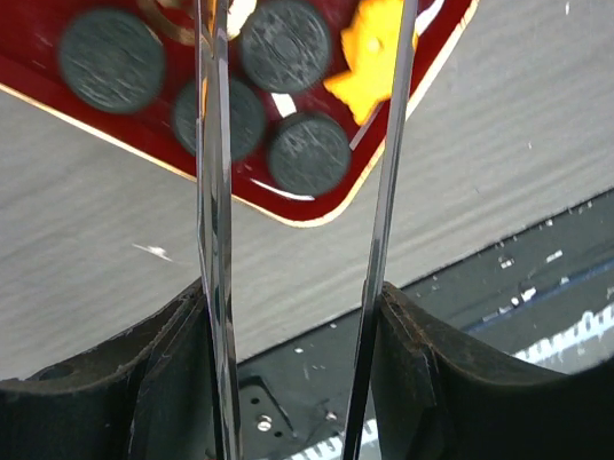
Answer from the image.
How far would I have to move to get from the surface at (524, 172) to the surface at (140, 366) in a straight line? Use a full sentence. The segment joining the surface at (524, 172) and the surface at (140, 366) has a length of 0.280 meters.
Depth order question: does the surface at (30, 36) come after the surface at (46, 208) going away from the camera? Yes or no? no
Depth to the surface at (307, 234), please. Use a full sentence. The estimated depth of the surface at (307, 234) from the camera is 0.278 meters.
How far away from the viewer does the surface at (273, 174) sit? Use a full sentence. The surface at (273, 174) is at a depth of 0.240 meters.
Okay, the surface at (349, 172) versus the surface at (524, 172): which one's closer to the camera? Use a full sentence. Of the surface at (524, 172) and the surface at (349, 172), the one nearer the lens is the surface at (349, 172).
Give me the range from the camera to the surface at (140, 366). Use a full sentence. From the look of it, the surface at (140, 366) is 0.075 meters from the camera.
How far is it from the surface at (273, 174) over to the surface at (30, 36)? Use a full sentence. Measured point to point, the surface at (273, 174) and the surface at (30, 36) are 0.128 meters apart.
